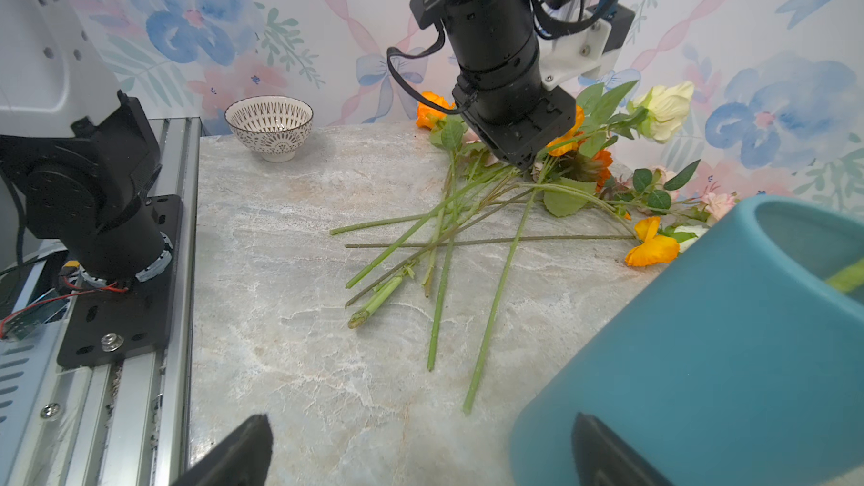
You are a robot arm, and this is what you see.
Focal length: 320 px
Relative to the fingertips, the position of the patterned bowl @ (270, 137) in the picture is higher.
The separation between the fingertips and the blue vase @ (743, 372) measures 106mm.
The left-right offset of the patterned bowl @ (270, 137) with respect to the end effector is 191mm left.
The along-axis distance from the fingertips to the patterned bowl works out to 374mm.
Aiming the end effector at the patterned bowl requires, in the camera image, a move up.
